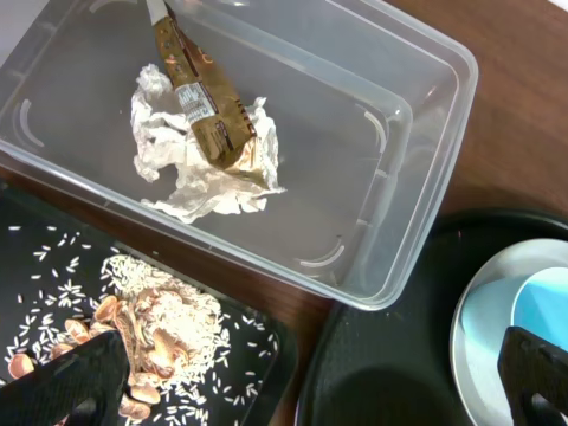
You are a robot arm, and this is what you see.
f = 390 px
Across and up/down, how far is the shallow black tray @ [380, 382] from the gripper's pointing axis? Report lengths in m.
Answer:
0.051m to the right; 0.185m down
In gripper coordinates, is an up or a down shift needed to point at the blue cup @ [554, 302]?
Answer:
down
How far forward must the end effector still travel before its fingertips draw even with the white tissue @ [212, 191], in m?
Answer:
0.172m
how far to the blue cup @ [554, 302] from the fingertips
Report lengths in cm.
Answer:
25.8cm
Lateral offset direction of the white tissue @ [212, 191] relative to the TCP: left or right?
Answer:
left
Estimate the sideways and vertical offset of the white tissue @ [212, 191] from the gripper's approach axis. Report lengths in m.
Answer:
0.071m to the left; 0.029m down
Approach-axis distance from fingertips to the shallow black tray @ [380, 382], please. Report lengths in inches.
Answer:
5.7in
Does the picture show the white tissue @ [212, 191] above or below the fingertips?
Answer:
above
